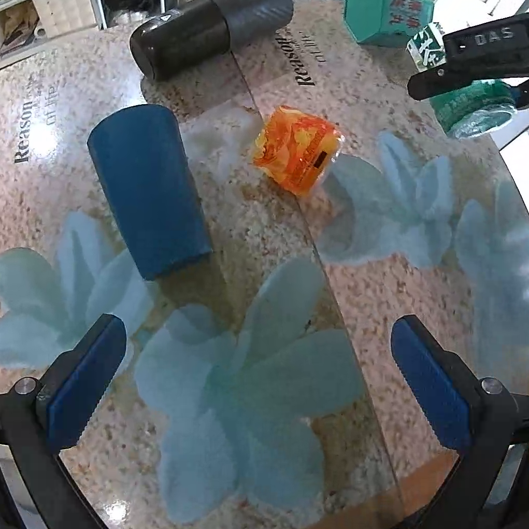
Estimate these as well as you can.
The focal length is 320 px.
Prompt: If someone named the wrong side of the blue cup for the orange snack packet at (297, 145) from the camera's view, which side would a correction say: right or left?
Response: right

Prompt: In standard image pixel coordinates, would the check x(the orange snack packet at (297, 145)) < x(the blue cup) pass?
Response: no

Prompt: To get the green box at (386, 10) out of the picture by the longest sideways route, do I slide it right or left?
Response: left

